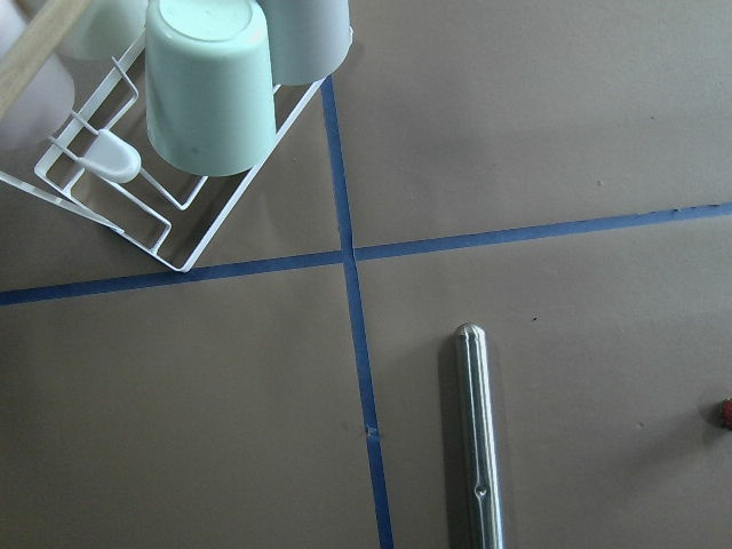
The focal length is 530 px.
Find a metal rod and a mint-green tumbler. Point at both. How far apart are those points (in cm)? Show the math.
Metal rod: at (484, 488), depth ≈ 37.8 cm
Mint-green tumbler: at (207, 48), depth ≈ 25.0 cm
Offset in the image plane ≈ 30.3 cm
Depth offset = 37.8 − 25.0 = 12.8 cm
Distance = √(offset in the image plane² + depth offset²) = √(30.3² + 12.8²) = 32.9 cm
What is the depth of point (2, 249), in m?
0.390
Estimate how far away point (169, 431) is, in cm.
38.6
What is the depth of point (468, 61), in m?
0.424
